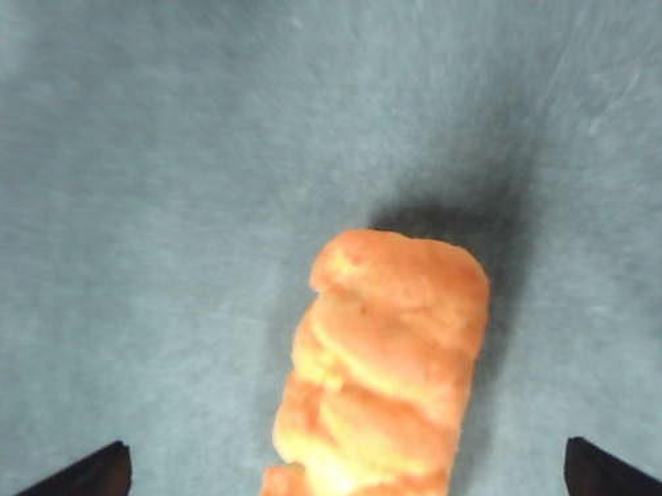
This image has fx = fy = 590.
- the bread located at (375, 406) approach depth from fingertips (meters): 0.036
